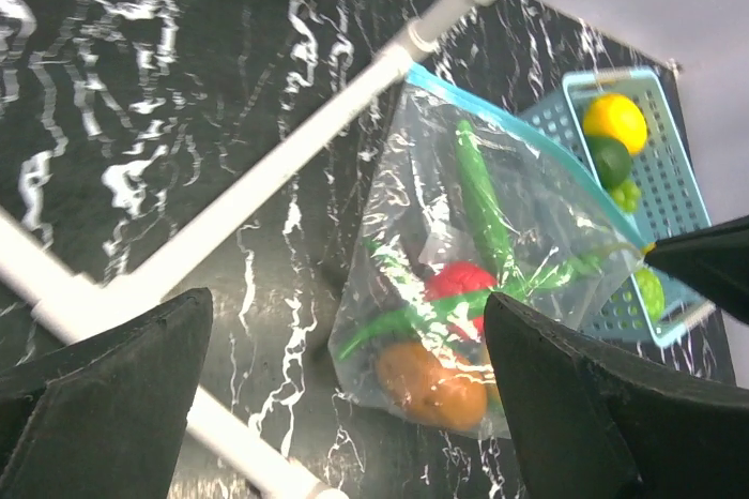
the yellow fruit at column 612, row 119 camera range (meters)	0.562
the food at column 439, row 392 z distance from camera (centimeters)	33.0
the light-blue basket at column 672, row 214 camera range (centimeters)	59.6
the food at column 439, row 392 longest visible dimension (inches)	3.3
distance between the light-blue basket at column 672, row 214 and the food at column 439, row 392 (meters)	0.466
